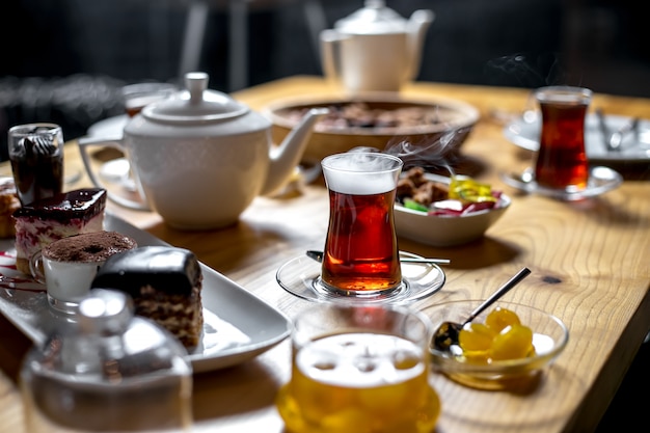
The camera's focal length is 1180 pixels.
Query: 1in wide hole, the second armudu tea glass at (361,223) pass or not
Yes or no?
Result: no
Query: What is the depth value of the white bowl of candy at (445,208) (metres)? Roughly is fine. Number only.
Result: 0.93
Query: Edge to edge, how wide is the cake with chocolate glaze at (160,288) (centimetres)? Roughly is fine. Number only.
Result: 5
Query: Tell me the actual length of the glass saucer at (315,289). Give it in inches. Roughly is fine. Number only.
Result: 5
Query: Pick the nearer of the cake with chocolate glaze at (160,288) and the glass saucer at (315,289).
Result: cake with chocolate glaze
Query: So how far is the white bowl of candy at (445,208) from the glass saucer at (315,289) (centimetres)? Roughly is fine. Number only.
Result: 16
